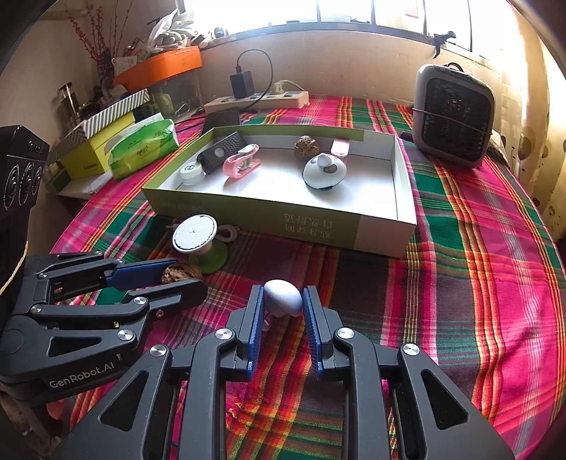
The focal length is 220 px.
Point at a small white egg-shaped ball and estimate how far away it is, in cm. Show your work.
Location: (282, 297)
Opposite edges: (283, 280), (283, 315)
Size in the image = 315 - 280 = 35 px
Real size ≈ 1.9 cm
Distance from the camera = focal length * real size / size in the image = 220 * 1.9 / 35 = 11.9 cm
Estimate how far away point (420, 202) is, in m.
0.18
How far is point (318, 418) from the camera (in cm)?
8.4
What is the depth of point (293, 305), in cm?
11.2
